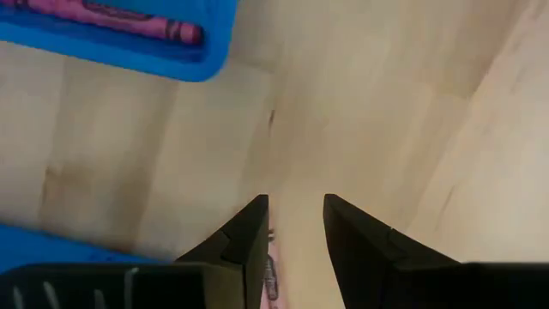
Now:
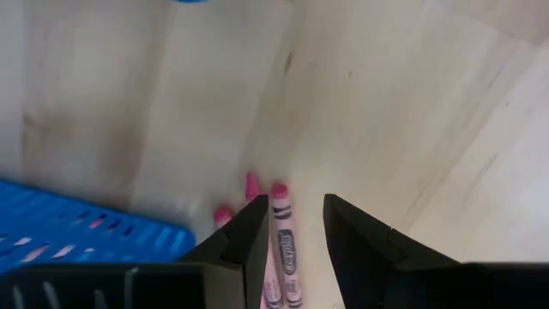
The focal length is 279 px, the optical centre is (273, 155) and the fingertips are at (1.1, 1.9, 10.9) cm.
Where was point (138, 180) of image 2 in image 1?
[142, 226]
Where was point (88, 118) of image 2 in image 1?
[103, 170]
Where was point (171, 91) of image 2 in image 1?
[175, 147]
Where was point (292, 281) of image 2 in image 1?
[274, 306]
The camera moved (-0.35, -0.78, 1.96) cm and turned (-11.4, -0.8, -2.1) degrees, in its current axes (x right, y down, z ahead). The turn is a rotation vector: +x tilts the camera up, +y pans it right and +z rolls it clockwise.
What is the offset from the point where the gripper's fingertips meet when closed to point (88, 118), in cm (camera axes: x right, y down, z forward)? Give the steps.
Same point in image 1: (103, 170)
Lens distortion: small
Corrected for the turn = (103, 170) rotated by (11.4, 0.8, 2.1) degrees = (107, 108)
Shift in x = 107 - 88 = 19 px
Pixels from centre = 107 - 273 = -166 px
Depth = (focal length * move right - pixels from centre * move ahead) / shift = (279 * (-0.35) - (-166) * 1.96) / 19 = (-97.65 - (-325.36)) / 19 = 227.71 / 19 = 12.0 cm
Right of the camera = (x - centre x) * depth / focal length = (88 - 273) * 12.0 / 279 = -8.0 cm
Down from the camera = (y - centre y) * depth / focal length = (118 - 155) * 12.0 / 279 = -1.6 cm
Offset = (right, down, depth) - fingertips = (-8.0, -1.6, 12.0) - (1.1, 1.9, 10.9) = (-9.1, -3.5, 1.1) cm
Between the fingers? no
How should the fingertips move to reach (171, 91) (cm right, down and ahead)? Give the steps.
Same point in image 1: (175, 147)
Lens distortion: small
Corrected for the turn = (175, 147) rotated by (11.4, 0.8, 2.1) degrees = (178, 87)
Shift in x = 178 - 171 = 7 px, too small to triangulate
Estimated depth ≈ 11.4 cm
Right of the camera = (x - centre x) * depth / focal length = (171 - 273) * 11.4 / 279 = -4.2 cm
Down from the camera = (y - centre y) * depth / focal length = (91 - 155) * 11.4 / 279 = -2.6 cm
Offset = (right, down, depth) - fingertips = (-4.2, -2.6, 11.4) - (1.1, 1.9, 10.9) = (-5.3, -4.5, 0.5) cm
Between the fingers? no
